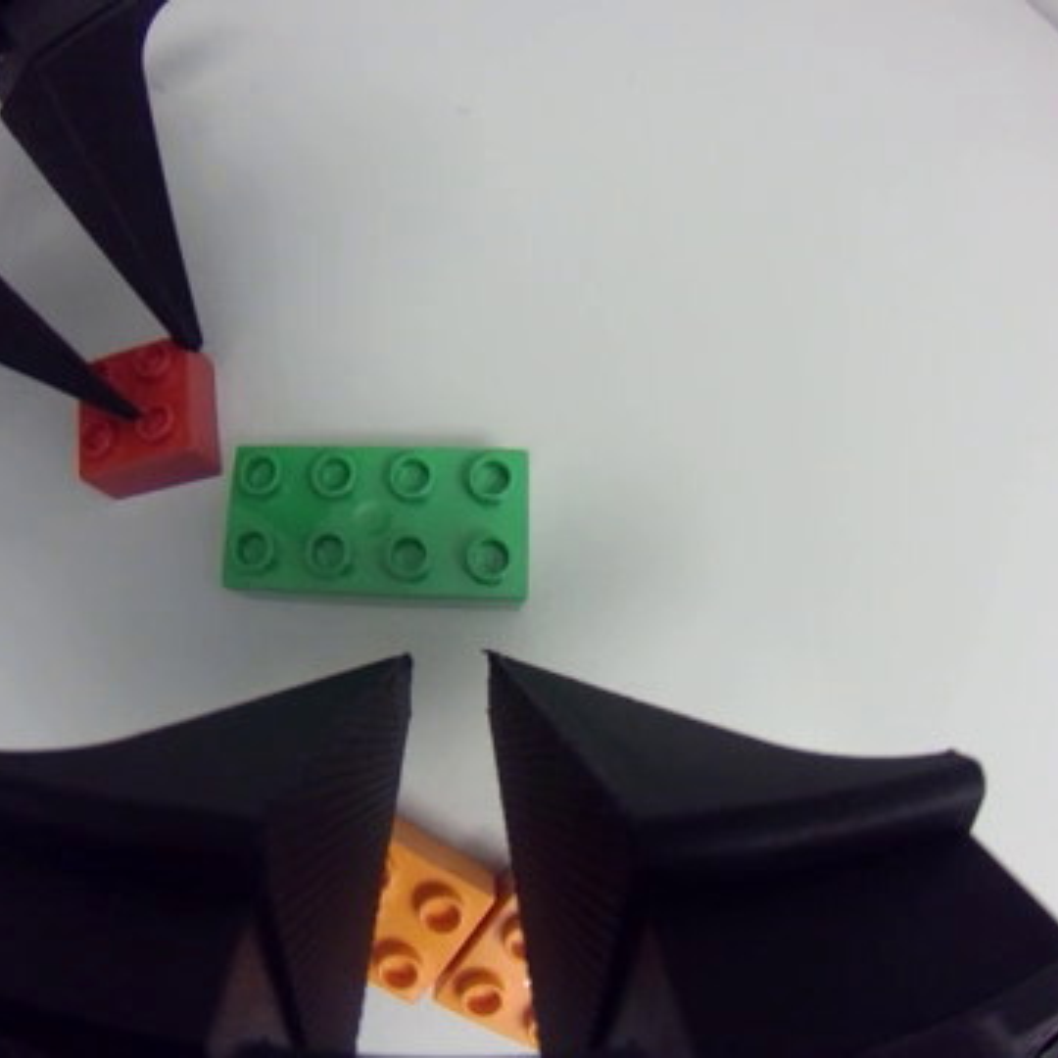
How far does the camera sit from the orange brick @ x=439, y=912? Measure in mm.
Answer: Around 115 mm.
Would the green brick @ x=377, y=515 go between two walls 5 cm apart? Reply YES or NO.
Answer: YES
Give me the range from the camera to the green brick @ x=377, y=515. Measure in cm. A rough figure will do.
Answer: About 14 cm.
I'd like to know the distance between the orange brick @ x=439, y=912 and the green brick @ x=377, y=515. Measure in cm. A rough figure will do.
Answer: About 8 cm.
